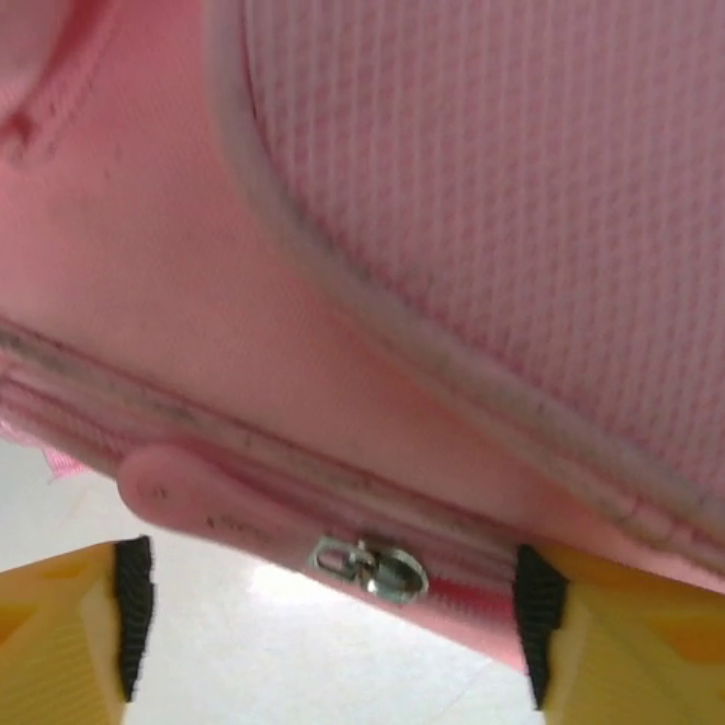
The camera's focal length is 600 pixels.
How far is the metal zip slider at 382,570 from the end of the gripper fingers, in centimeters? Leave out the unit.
0.7
